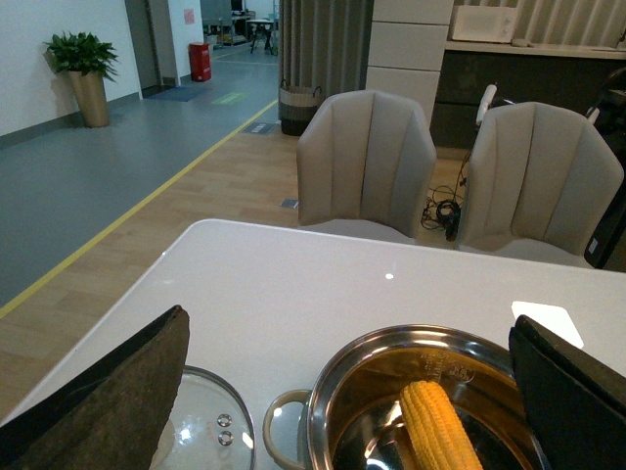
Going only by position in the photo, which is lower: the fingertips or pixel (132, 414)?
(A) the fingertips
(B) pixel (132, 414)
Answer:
B
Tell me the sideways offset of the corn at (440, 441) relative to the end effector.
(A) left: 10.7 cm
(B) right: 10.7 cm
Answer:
B
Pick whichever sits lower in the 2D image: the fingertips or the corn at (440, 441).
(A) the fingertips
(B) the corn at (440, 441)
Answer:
B
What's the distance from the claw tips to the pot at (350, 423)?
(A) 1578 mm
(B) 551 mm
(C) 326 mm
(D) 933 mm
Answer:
C
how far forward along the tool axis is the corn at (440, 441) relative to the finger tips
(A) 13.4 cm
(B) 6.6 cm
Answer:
A
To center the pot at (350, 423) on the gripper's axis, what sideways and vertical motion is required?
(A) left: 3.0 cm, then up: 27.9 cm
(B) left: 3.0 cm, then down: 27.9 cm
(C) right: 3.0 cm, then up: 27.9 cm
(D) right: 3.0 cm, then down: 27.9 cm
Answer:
D
